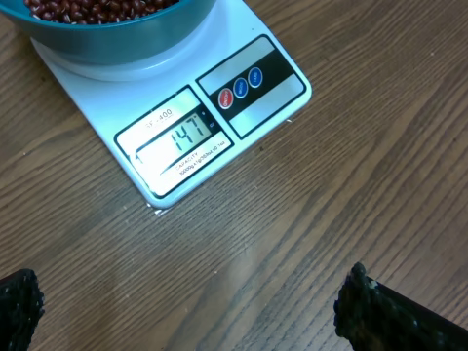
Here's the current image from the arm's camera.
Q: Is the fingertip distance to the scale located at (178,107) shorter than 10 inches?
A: yes
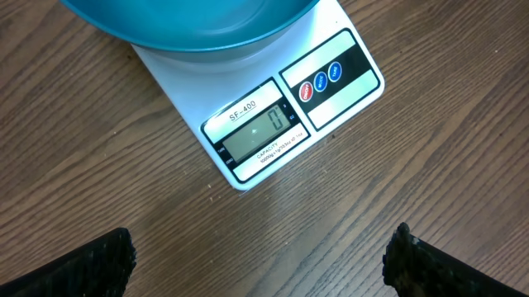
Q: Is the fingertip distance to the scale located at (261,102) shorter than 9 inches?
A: yes
